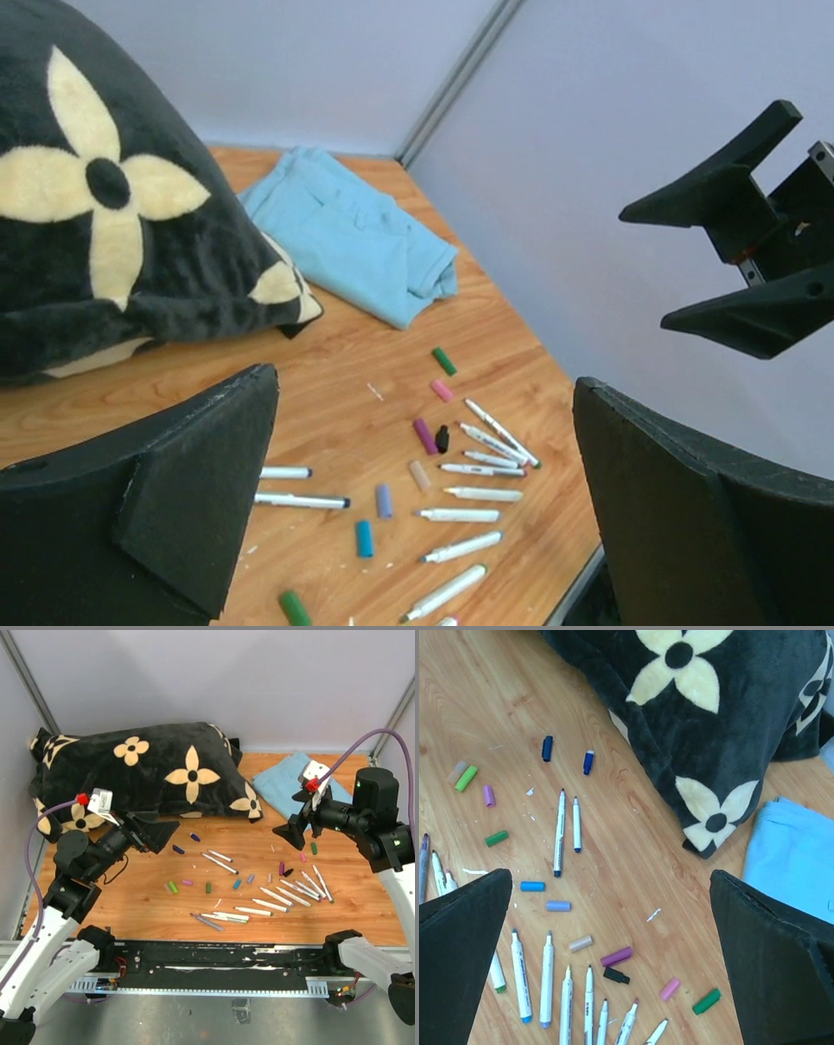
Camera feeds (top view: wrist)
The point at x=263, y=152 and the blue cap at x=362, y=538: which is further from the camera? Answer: the point at x=263, y=152
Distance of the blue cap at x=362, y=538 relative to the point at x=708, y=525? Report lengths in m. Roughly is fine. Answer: approx. 0.42 m
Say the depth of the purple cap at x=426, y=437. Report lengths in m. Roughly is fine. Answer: approx. 0.57 m
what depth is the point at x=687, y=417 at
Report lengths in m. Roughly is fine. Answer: approx. 0.80 m
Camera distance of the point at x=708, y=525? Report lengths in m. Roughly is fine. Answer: approx. 0.08 m
